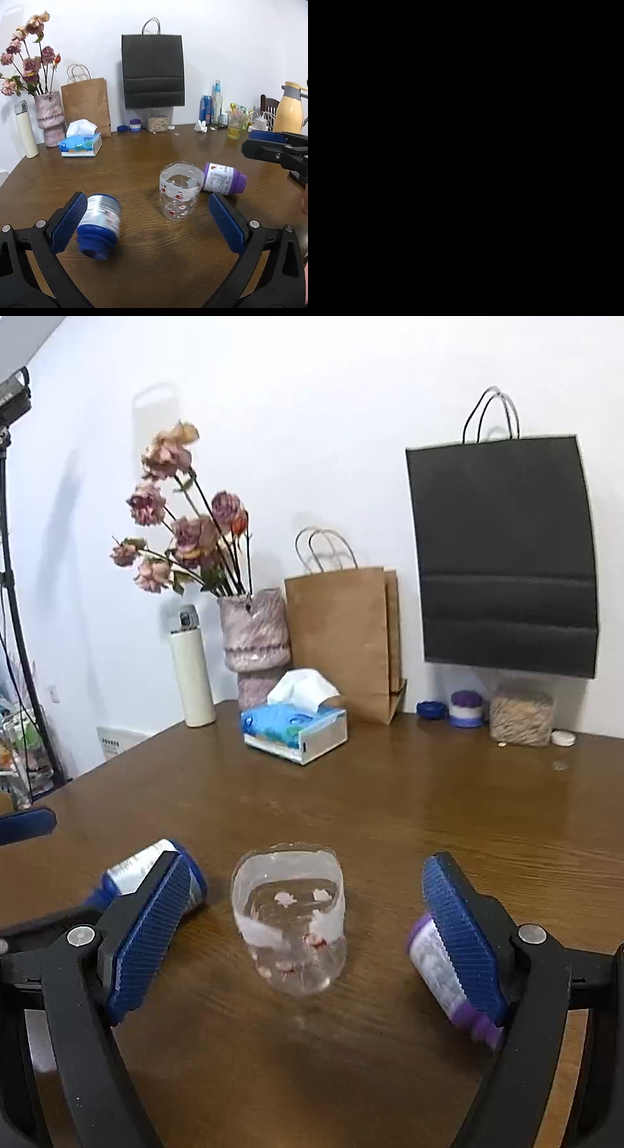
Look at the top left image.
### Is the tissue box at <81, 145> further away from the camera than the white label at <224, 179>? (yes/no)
Yes

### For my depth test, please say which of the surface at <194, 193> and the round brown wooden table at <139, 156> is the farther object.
The round brown wooden table at <139, 156>

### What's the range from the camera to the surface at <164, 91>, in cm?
Around 55.5 cm

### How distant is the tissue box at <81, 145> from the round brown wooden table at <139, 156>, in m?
Around 0.195 m

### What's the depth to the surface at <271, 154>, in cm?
Around 10.0 cm

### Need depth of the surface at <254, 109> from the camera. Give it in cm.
Around 89.6 cm

